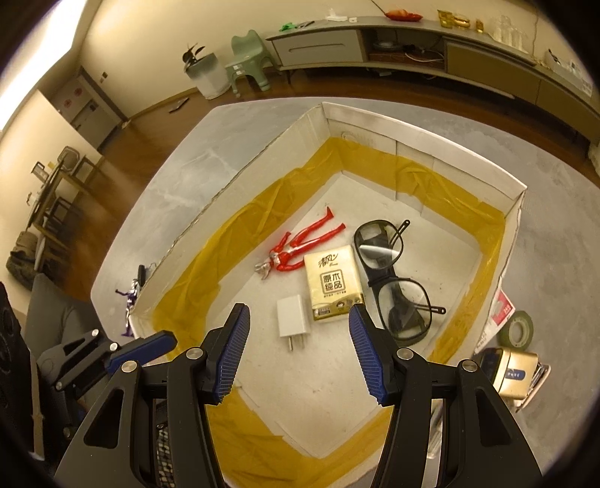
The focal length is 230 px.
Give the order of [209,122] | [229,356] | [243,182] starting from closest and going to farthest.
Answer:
1. [229,356]
2. [243,182]
3. [209,122]

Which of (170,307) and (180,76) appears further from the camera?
(180,76)

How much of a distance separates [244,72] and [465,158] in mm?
1880

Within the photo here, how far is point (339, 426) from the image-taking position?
0.603ft

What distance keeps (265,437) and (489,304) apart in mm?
212

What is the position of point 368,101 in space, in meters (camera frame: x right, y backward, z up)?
(0.144, -0.385, 0.299)

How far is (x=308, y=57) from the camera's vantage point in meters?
1.14

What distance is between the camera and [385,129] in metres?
0.19

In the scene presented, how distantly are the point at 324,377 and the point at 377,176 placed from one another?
0.23 meters

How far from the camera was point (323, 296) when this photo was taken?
22.5 cm

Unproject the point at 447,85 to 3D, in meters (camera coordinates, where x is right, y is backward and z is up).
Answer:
(0.956, -0.961, 1.039)

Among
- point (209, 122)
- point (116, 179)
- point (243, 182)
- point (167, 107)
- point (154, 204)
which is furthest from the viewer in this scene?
point (167, 107)

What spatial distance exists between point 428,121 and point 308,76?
1.60m

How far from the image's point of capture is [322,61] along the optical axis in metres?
1.13

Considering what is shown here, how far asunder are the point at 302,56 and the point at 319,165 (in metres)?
1.46

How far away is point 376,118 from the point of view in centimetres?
18.4

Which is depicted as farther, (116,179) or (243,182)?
(116,179)

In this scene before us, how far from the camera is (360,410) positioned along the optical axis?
18.5 centimetres

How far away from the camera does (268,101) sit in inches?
19.65

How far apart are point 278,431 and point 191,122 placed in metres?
2.28

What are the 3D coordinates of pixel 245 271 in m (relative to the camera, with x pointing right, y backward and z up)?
(-0.064, -0.280, -0.028)

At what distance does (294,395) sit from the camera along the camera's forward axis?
0.21m

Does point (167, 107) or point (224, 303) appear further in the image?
point (167, 107)
